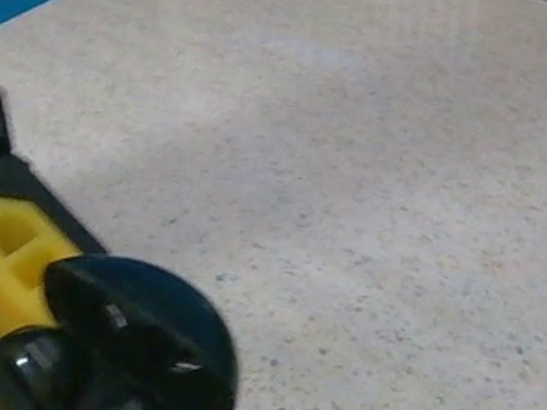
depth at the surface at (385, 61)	24.1 in
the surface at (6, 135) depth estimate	7.8 in
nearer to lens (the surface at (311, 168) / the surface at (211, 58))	The surface at (311, 168)
